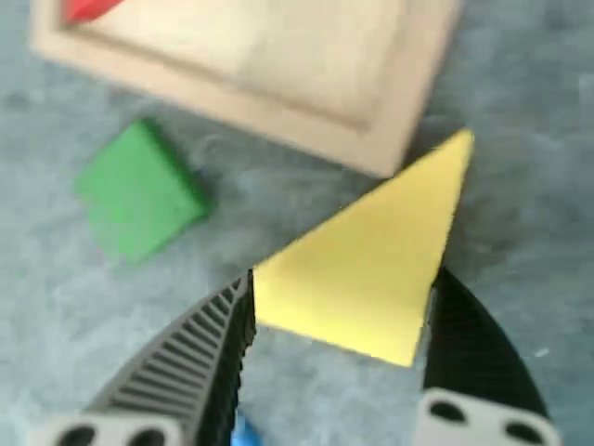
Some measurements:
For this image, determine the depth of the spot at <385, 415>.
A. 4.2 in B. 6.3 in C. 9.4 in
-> B. 6.3 in
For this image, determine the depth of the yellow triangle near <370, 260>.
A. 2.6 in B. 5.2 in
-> B. 5.2 in
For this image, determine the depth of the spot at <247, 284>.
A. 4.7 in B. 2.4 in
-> A. 4.7 in
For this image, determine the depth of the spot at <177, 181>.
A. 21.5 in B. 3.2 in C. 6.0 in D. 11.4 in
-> C. 6.0 in
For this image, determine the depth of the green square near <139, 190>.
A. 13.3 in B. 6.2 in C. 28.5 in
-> B. 6.2 in
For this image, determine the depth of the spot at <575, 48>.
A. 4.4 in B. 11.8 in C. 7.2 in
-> A. 4.4 in
